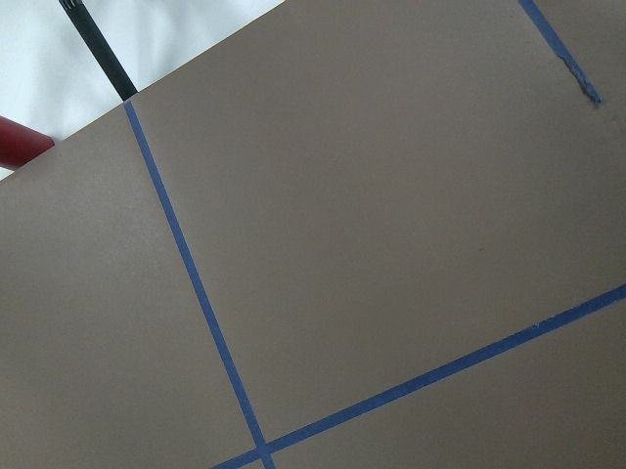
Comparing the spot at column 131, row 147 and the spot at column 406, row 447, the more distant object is the spot at column 131, row 147.
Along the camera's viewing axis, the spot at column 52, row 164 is 52.8 centimetres out.
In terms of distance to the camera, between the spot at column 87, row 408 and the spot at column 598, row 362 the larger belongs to the spot at column 87, row 408.
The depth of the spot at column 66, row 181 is 52.0 centimetres.
